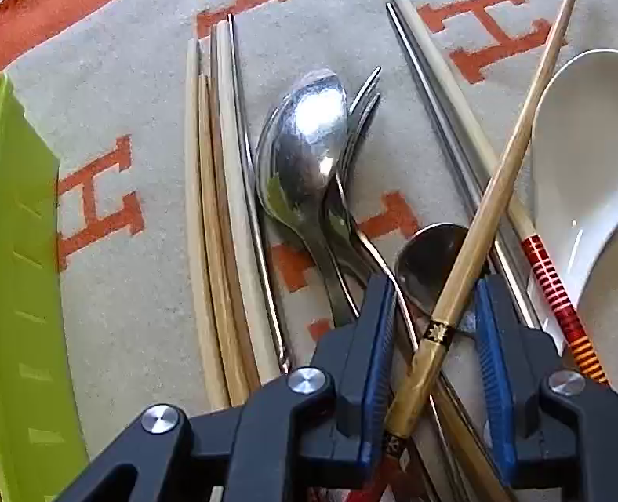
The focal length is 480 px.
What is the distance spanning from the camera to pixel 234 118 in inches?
6.70

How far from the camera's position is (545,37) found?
0.156 m

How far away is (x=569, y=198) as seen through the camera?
0.422ft

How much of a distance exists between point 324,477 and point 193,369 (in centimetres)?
8.2

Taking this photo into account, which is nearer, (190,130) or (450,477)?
(450,477)

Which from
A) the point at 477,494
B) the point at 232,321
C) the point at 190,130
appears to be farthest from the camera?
the point at 190,130

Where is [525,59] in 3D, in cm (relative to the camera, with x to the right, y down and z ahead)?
(7.9, -7.1, 15.5)

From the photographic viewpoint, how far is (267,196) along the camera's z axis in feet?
0.502

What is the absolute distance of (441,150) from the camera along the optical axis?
15.1 cm

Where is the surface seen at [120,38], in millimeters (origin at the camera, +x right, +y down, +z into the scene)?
(-98, -97, 209)

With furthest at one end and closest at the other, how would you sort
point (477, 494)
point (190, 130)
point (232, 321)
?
1. point (190, 130)
2. point (232, 321)
3. point (477, 494)

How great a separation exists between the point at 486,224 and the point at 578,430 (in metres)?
0.071

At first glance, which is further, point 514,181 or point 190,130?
point 190,130

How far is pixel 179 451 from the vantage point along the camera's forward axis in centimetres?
7.4

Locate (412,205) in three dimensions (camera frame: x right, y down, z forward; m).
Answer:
(0.032, -0.014, 0.148)

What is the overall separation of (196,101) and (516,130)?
12.1 cm

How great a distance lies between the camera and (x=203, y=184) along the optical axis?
165 mm

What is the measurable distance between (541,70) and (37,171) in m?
0.194

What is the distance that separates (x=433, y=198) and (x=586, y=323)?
6.1 cm

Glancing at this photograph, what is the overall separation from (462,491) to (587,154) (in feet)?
0.345

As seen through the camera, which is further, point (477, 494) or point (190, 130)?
point (190, 130)

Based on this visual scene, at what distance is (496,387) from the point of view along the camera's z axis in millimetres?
82

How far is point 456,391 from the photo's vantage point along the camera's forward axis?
0.126 m
